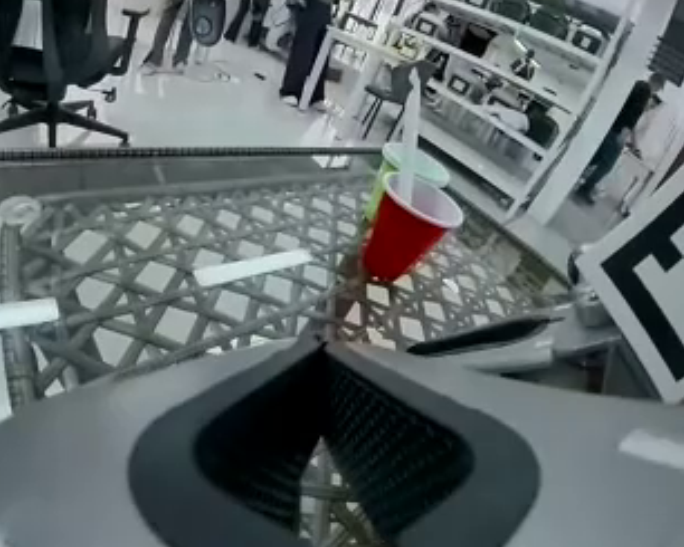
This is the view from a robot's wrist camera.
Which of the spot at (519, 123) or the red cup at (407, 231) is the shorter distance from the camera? the red cup at (407, 231)
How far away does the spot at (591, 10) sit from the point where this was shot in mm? 1844 mm
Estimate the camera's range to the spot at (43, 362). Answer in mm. 147 mm
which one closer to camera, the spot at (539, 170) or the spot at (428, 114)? the spot at (539, 170)
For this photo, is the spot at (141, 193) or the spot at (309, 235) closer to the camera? the spot at (141, 193)
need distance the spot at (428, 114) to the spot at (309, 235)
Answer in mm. 3728 mm
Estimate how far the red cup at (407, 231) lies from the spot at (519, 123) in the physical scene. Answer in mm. 2945 mm
